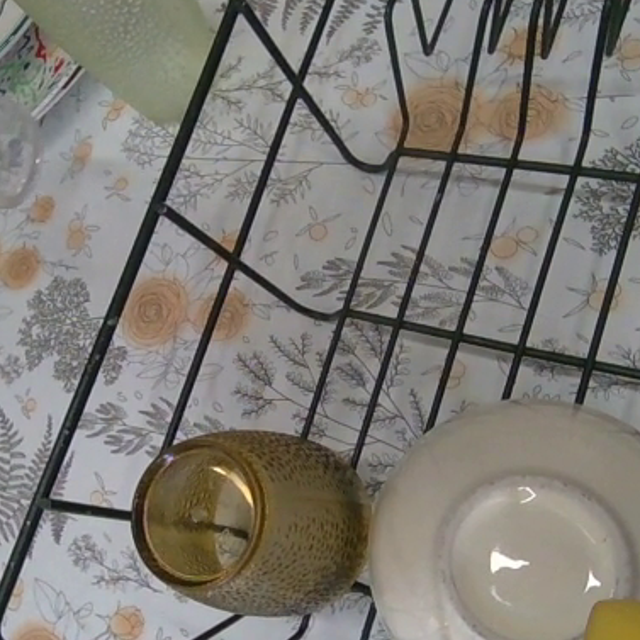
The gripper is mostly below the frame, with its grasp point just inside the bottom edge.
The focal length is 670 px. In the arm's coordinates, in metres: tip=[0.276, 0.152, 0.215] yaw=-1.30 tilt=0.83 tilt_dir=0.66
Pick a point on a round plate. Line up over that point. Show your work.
Round plate: at (530, 511)
Where the gripper would land: (402, 613)
Gap right in the picture ≈ 0.039 m
Gap up in the picture ≈ 0.028 m
Picture right, in the arm's axes = (cos(yaw), sin(yaw)) = (cos(-1.30), sin(-1.30)) = (0.267, -0.964)
Picture up, in the arm's axes = (-sin(yaw), cos(yaw)) = (0.964, 0.267)
Move = gap right · picture right + gap up · picture up = 0.039 · (0.267, -0.964) + 0.028 · (0.964, 0.267) = (0.037, -0.030) m
Goal = tip + move = (0.276, 0.152) + (0.037, -0.030) = (0.313, 0.122) m
Distance to move = √(0.037² + (-0.030)²) = 0.048 m
Lined up before the move (within 0.02 m)? 0.048 ≥ 0.02, so no
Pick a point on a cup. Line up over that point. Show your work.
Cup: at (250, 520)
Where the gripper would land: (402, 613)
Gap right in the picture ≈ -0.043 m
Gap up in the picture ≈ 0.029 m
Picture right, in the arm's axes = (cos(yaw), sin(yaw)) = (cos(-1.30), sin(-1.30)) = (0.267, -0.964)
Picture up, in the arm's axes = (-sin(yaw), cos(yaw)) = (0.964, 0.267)
Move = gap right · picture right + gap up · picture up = -0.043 · (0.267, -0.964) + 0.029 · (0.964, 0.267) = (0.016, 0.049) m
Goal = tip + move = (0.276, 0.152) + (0.016, 0.049) = (0.292, 0.201) m
Distance to move = √(0.016² + 0.049²) = 0.052 m
Lined up before the move (within 0.02 m)? 0.052 ≥ 0.02, so no
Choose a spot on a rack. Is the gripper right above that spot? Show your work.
Rack: at (549, 24)
Where the gripper would land: (402, 613)
Gap right in the picture ≈ 0.080 m
Gap up in the picture ≈ 0.264 m
Picture right, in the arm's axes = (cos(yaw), sin(yaw)) = (cos(-1.30), sin(-1.30)) = (0.267, -0.964)
Picture up, in the arm's axes = (-sin(yaw), cos(yaw)) = (0.964, 0.267)
Move = gap right · picture right + gap up · picture up = 0.080 · (0.267, -0.964) + 0.264 · (0.964, 0.267) = (0.276, -0.007) m
Goal = tip + move = (0.276, 0.152) + (0.276, -0.007) = (0.552, 0.145) m
Distance to move = √(0.276² + (-0.007)²) = 0.276 m
Lined up (within 0.02 m)? 0.276 ≥ 0.02, so no
